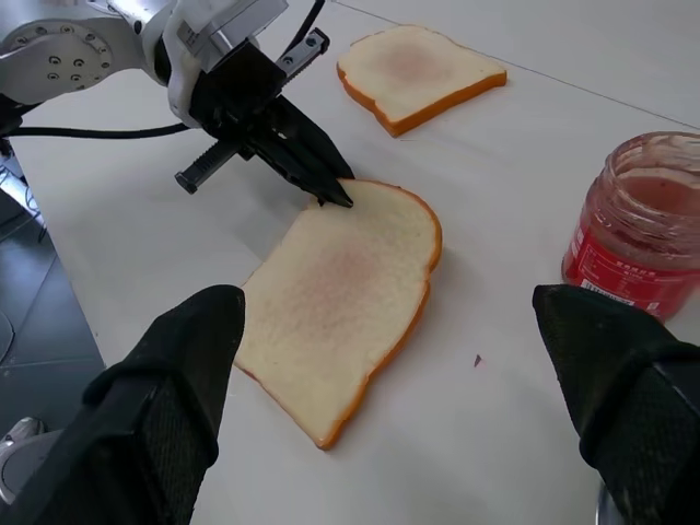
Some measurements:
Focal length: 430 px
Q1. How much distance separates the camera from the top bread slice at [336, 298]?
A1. 24.4 centimeters.

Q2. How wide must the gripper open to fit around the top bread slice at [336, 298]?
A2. 14.4 centimeters.

